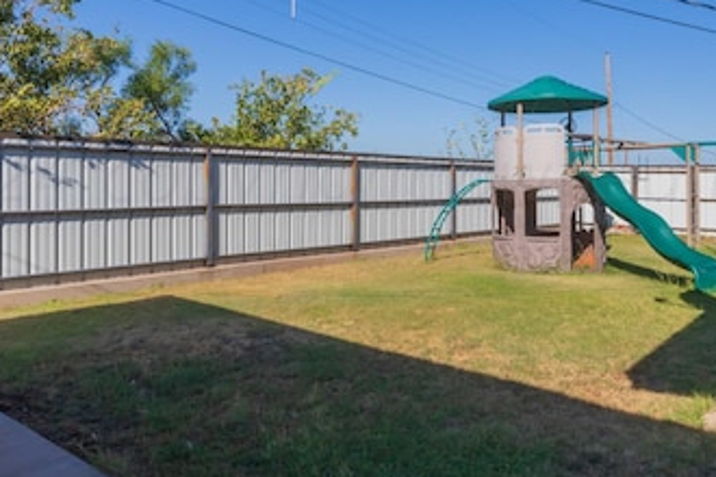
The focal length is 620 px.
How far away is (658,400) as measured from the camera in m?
4.21

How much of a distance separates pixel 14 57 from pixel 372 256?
9109 millimetres

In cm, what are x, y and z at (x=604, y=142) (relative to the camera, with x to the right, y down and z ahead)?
(559, -220, 1366)

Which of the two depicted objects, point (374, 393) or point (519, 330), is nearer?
point (374, 393)

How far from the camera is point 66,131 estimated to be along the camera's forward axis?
1488 cm

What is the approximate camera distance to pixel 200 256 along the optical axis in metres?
10.5

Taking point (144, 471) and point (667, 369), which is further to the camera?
point (667, 369)

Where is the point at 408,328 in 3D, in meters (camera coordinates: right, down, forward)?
(0.55, 0.91, 6.57)

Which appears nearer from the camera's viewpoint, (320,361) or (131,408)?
(131,408)

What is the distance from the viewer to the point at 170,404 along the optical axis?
4366 millimetres

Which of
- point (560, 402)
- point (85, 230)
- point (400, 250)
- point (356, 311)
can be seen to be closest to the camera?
point (560, 402)

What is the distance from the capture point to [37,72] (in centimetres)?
1490

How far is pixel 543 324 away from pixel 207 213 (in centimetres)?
605

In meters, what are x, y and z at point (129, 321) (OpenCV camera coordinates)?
(-2.49, 0.89, 7.15)

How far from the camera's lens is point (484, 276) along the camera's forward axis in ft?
34.4

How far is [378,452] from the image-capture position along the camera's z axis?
3436 millimetres

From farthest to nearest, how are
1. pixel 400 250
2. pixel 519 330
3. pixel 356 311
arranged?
pixel 400 250 > pixel 356 311 > pixel 519 330

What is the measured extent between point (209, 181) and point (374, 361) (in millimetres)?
6092

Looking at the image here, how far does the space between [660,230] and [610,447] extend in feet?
23.9

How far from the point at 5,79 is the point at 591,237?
12516mm

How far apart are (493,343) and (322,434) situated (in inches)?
104

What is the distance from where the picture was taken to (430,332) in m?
6.37

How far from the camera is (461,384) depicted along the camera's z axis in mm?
4620
